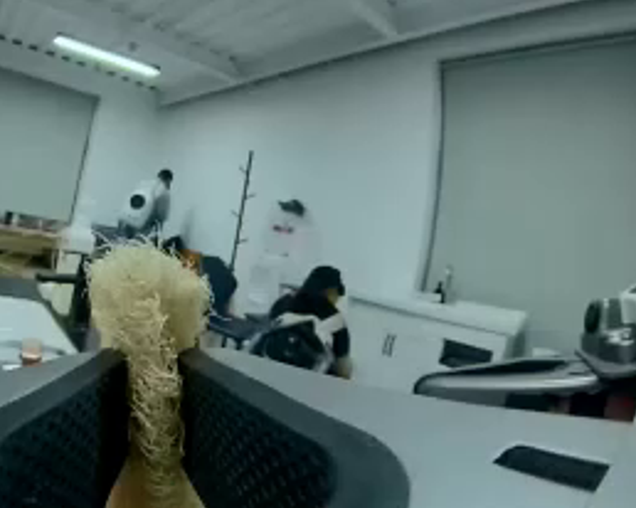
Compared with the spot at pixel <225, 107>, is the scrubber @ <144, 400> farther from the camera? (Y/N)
N
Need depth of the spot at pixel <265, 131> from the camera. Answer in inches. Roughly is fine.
153 inches
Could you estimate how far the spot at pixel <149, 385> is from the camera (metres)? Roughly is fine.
0.09 metres
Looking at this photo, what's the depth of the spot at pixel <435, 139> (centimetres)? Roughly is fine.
303 centimetres
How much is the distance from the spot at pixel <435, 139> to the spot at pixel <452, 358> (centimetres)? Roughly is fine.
162 centimetres
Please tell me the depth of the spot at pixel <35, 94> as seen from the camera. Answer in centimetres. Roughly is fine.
336 centimetres
